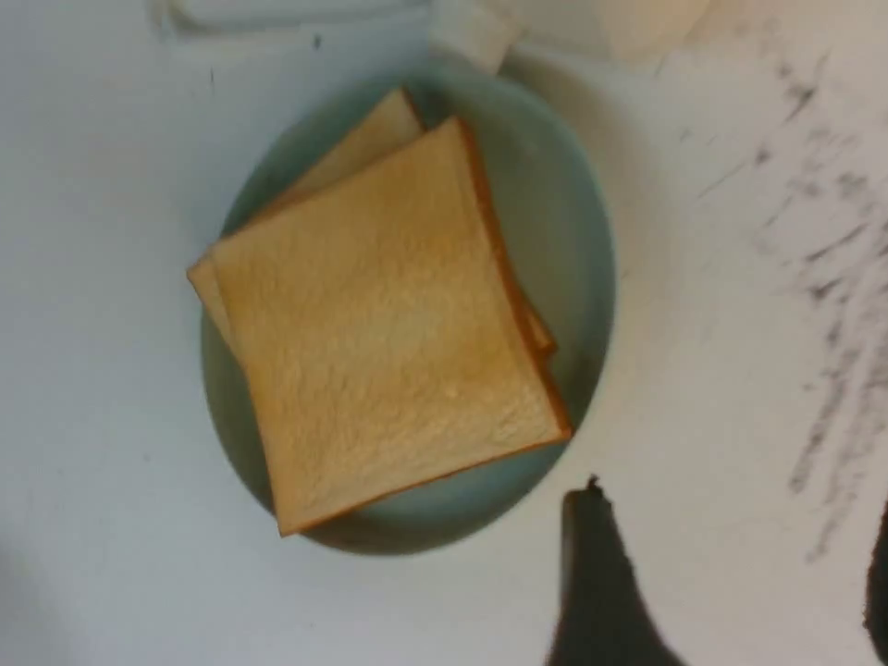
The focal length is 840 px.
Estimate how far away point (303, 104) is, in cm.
39.3
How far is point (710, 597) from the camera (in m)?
0.281
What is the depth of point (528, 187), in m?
0.323
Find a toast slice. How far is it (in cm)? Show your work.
Pixel: (400, 387)
Opposite edges: (327, 189), (426, 481)
Size in pixels = sqrt((426 - 327)^2 + (481 - 189)^2) = 308 px
Actual size: about 11.6 cm
Distance from the camera = focal length * actual size / size in pixels = 840 * 11.6 / 308 = 31.6 cm
